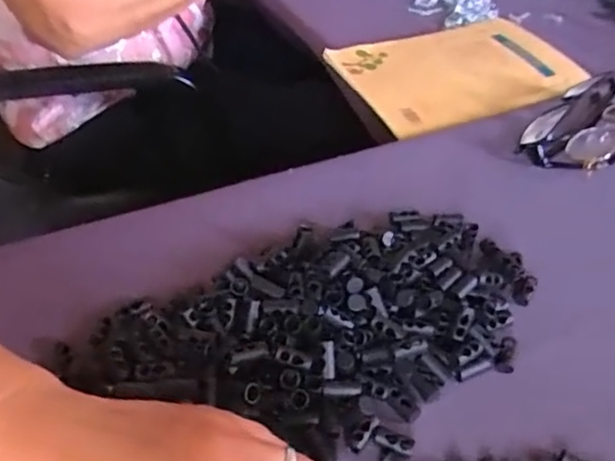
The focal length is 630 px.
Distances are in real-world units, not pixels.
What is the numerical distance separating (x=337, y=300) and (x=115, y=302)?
0.12m

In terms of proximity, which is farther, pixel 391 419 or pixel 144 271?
pixel 144 271

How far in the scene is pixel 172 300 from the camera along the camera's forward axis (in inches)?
13.41

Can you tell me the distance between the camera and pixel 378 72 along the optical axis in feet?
1.83

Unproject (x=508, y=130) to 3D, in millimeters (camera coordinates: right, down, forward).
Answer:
(155, -77, 477)

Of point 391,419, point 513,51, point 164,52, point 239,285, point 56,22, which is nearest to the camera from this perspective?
point 391,419

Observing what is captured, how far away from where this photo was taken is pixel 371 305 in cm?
32.5

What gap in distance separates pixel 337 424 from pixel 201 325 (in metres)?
0.08

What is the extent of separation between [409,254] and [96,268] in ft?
0.59

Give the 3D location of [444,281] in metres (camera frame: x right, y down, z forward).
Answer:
(0.076, 0.029, 0.346)

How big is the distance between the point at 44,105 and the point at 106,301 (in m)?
0.41

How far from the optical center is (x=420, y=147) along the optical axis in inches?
18.27

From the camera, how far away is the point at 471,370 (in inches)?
12.58

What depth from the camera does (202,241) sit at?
1.237 ft

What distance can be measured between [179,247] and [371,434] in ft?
0.52

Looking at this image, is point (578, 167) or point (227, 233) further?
point (578, 167)

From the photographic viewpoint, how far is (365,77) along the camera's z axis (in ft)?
1.80

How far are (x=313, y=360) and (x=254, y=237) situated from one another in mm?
100

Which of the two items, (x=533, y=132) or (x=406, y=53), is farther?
(x=406, y=53)

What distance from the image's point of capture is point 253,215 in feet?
1.28

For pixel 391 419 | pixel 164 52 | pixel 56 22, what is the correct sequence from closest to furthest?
pixel 391 419, pixel 56 22, pixel 164 52

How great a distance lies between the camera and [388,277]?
33.7 centimetres

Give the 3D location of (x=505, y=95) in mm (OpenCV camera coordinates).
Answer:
(173, -118, 539)
